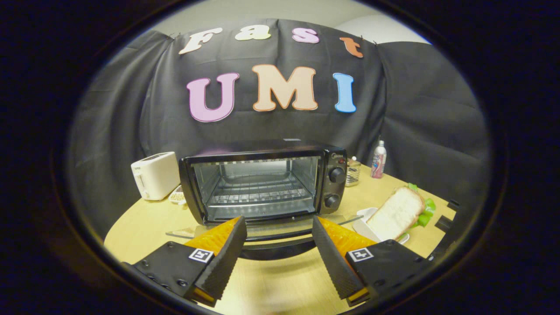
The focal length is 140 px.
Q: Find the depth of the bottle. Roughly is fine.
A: Approximately 54 centimetres
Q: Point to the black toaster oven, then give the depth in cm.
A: (262, 183), 43 centimetres
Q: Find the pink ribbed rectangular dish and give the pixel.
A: No pink ribbed rectangular dish in this image
